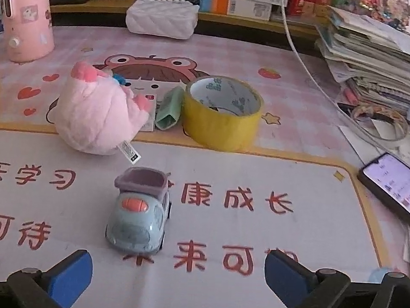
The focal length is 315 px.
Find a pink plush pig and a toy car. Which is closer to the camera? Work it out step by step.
Pink plush pig: pixel (100, 111), depth ~ 25.2 cm
Toy car: pixel (140, 216), depth ~ 20.5 cm
Depths: 20.5 < 25.2
Closer: toy car
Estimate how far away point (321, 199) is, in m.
0.277
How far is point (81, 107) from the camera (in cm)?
24.7
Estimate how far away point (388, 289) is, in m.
0.070
